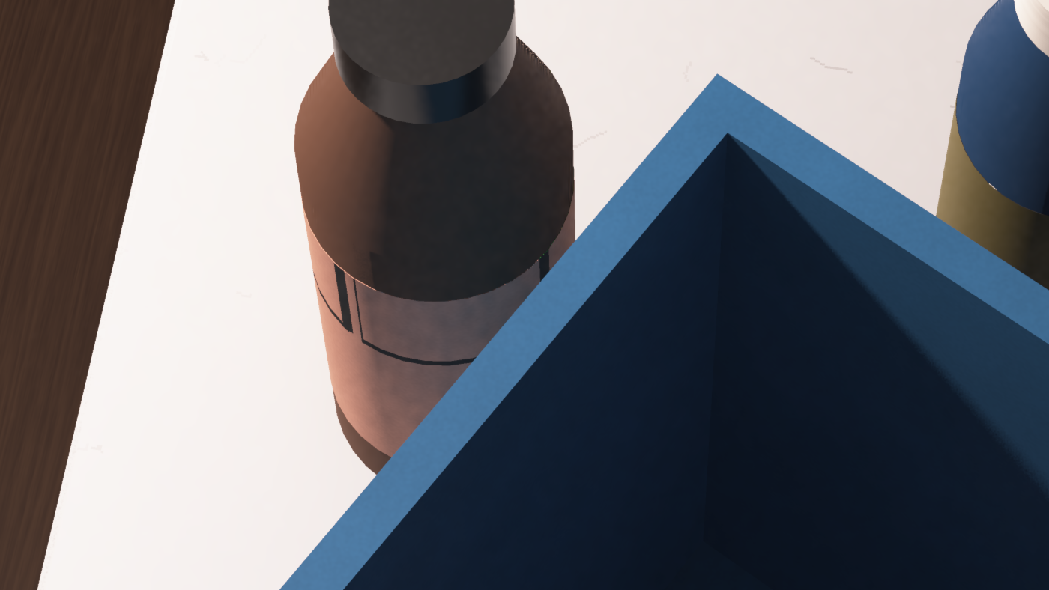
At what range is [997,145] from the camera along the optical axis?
25.85 inches

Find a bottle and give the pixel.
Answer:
(426,200)

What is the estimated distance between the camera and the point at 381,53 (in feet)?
1.974

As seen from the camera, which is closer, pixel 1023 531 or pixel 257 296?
pixel 1023 531

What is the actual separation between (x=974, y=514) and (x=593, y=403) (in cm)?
7.2

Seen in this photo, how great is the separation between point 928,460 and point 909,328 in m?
0.043

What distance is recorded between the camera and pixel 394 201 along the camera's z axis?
24.72 inches

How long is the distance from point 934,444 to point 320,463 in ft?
0.533

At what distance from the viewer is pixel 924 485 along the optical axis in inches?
24.80

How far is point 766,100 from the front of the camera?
768mm

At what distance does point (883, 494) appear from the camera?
2.117 ft

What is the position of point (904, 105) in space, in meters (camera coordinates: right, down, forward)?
(0.077, -0.039, 0.767)

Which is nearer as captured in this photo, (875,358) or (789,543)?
(875,358)

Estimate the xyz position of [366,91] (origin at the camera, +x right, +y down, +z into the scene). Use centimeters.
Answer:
(-2.6, -3.3, 60.7)

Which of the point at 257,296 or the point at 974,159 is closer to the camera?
the point at 974,159

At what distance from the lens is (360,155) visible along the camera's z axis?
24.61 inches

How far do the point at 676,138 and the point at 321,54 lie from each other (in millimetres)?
214

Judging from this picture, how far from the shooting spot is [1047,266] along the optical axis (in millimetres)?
684
